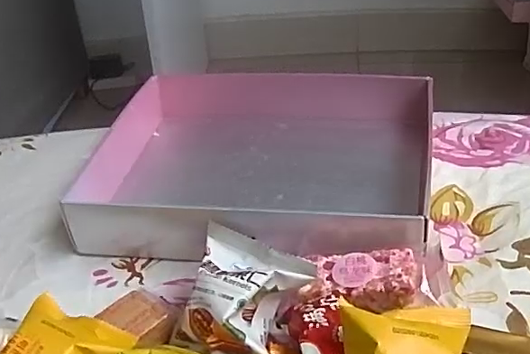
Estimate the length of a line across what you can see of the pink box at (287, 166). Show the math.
Actual size ≈ 25.7 cm
Opposite edges: (84, 169), (429, 164)
Apparent size = √((429 − 84)² + (169 − 164)²) = 345 px
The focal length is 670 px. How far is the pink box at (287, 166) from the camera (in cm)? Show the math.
Depth = focal length × actual size ÷ apparent size = 670 × 25.7 ÷ 345 = 49.9 cm
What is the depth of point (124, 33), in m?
1.28
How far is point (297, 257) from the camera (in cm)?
37.0
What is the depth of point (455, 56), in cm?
135.2
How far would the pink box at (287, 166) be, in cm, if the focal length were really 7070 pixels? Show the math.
Depth = focal length × actual size ÷ apparent size = 7070 × 25.7 ÷ 345 = 526.7 cm
